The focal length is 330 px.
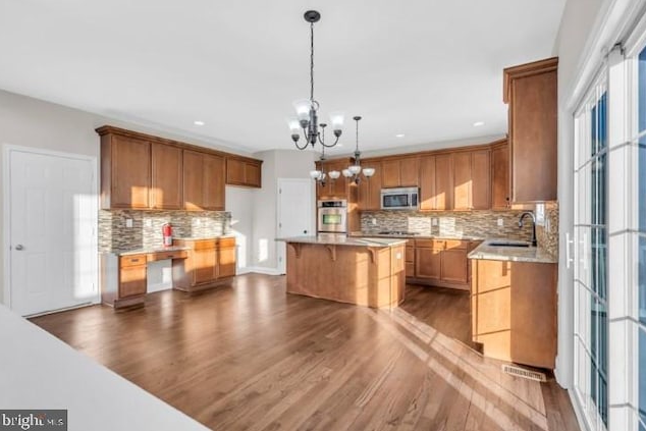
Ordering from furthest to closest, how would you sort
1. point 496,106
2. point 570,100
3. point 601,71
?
point 496,106 > point 570,100 > point 601,71

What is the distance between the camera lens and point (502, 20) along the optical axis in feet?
7.91

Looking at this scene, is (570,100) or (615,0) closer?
(615,0)

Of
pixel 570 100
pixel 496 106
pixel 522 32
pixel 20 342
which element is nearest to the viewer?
pixel 20 342

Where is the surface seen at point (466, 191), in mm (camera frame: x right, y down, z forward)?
(2427, -415, 5524)

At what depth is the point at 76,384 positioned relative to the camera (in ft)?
2.33

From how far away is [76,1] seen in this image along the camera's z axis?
2.20 meters

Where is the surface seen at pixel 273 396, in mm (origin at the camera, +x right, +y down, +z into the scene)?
(-337, 1234, 2215)

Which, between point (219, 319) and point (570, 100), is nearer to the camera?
point (570, 100)

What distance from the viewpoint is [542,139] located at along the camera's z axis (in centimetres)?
246

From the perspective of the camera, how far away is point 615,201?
1404 millimetres

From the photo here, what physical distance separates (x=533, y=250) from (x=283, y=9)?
3210 mm

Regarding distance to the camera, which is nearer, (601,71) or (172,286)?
(601,71)

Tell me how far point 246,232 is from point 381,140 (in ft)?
11.1

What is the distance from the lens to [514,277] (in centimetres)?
270

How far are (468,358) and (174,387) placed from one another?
235 centimetres

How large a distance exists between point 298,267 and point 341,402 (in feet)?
9.70

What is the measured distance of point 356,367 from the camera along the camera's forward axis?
2.64m

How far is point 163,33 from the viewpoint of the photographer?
2.56 m

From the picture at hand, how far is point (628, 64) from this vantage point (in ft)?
4.42

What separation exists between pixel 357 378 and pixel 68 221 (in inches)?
165

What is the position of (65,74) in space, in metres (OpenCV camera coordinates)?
(-2.59, -1.42, 3.28)

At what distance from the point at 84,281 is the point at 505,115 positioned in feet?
20.5
